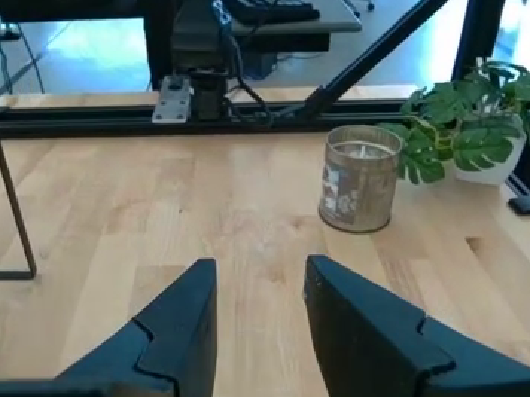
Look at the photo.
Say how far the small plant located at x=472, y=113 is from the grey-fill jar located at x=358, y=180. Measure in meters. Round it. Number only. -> 0.18
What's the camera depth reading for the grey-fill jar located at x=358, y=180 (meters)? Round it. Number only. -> 0.47
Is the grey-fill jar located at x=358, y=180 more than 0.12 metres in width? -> No.
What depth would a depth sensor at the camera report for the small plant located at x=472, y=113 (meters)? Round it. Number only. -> 0.54
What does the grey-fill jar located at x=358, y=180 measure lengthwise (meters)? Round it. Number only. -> 0.11
